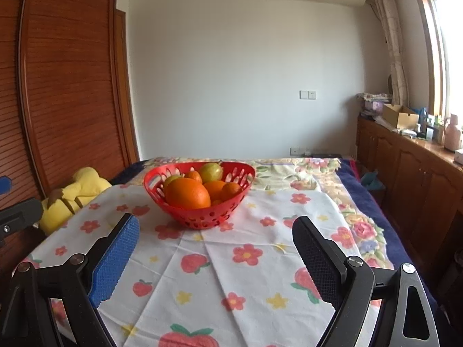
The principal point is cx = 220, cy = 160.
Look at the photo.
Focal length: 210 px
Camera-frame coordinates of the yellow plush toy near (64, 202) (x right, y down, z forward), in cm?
(-55.8, 16.4, 62.1)
